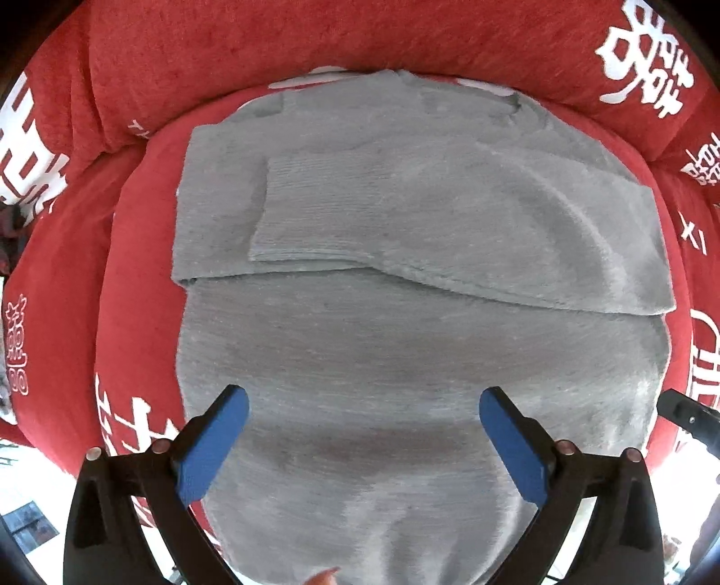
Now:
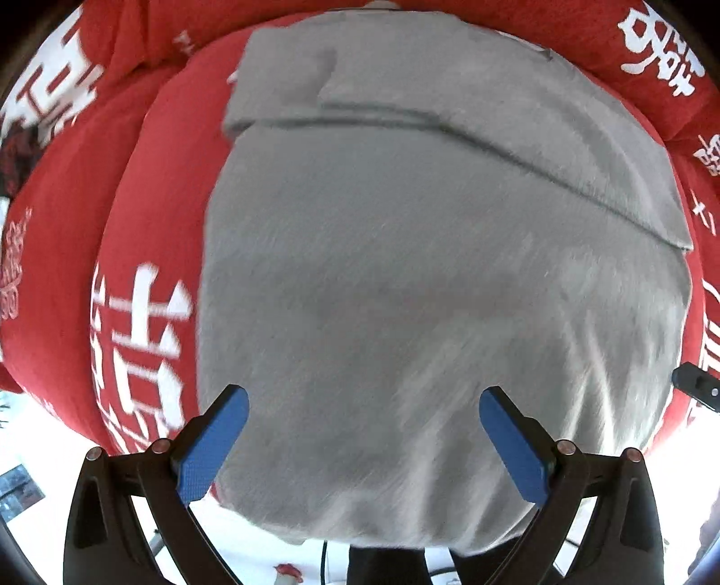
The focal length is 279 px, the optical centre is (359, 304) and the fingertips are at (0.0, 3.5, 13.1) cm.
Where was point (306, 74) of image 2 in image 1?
[241, 205]
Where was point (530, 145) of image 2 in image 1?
[478, 266]
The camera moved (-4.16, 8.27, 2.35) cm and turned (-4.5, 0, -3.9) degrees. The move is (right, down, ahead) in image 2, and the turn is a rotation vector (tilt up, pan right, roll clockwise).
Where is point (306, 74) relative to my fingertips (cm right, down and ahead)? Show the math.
Same point in image 1: (241, 205)
Lens distortion: too large to triangulate
Depth by eye ≈ 14.8 cm
Right of the camera ≈ -3.9 cm
Down from the camera ≈ -16.8 cm
Offset = (right, down, depth) − fingertips = (-3.9, -16.8, 14.8) − (0.0, 3.5, 13.1) = (-3.9, -20.3, 1.7) cm
Is that point where the fingertips would close? no
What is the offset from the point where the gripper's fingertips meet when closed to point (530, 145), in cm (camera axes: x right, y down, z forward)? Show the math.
Same point in image 1: (478, 266)
Lens distortion: too large to triangulate
Depth by eye ≈ 14.9 cm
Right of the camera ≈ 12.4 cm
Down from the camera ≈ -11.6 cm
Offset = (right, down, depth) − fingertips = (12.4, -11.6, 14.9) − (0.0, 3.5, 13.1) = (12.4, -15.1, 1.8) cm
Is that point where the fingertips would close? no
